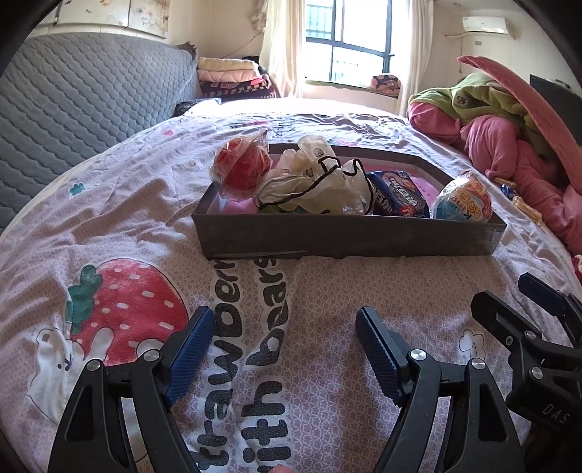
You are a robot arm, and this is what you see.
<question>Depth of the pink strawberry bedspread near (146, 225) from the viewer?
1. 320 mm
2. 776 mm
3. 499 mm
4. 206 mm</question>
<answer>4. 206 mm</answer>
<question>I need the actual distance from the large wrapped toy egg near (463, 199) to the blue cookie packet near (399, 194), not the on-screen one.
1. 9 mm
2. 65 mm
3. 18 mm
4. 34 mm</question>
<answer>2. 65 mm</answer>
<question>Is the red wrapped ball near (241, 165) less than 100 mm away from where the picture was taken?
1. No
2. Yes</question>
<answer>1. No</answer>
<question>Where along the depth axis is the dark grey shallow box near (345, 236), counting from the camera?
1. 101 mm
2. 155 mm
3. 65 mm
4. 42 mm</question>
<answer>2. 155 mm</answer>
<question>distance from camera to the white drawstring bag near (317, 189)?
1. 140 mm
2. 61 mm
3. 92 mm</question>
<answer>1. 140 mm</answer>
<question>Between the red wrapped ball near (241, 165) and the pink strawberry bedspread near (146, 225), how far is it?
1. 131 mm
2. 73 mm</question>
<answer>1. 131 mm</answer>
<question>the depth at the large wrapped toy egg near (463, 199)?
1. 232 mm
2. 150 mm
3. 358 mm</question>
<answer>2. 150 mm</answer>
